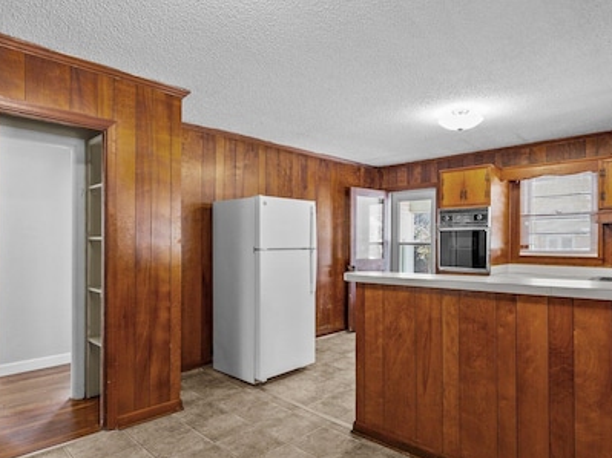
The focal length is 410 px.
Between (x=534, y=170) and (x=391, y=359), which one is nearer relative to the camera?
(x=391, y=359)

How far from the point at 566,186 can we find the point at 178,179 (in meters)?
4.12

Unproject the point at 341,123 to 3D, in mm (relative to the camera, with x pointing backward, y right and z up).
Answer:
(-4055, 364, 1042)

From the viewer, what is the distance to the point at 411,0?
78.5 inches

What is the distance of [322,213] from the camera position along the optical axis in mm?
5574

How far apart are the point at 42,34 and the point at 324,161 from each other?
144 inches

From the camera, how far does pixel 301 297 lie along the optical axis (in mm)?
4020

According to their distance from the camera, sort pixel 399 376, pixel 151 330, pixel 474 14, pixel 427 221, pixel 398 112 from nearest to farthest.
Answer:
1. pixel 474 14
2. pixel 399 376
3. pixel 151 330
4. pixel 398 112
5. pixel 427 221

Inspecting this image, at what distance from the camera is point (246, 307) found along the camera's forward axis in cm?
377

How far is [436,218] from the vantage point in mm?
5409

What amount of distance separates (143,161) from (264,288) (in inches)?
57.4

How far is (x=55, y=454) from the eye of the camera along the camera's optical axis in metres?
2.52

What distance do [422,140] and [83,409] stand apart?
4.15m

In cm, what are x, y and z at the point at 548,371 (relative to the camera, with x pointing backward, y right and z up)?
(-187, 117, -68)

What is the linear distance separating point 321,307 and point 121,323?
300 centimetres

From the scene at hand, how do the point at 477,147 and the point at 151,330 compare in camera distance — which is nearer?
the point at 151,330

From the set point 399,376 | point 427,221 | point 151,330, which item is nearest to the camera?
point 399,376

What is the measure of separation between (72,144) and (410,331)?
2986 mm

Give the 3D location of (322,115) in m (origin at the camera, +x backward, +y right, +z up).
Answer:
(-3.83, 0.17, 1.05)

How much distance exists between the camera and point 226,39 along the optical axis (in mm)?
2439

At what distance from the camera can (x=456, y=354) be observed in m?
2.19

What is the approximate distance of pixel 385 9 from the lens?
208 centimetres
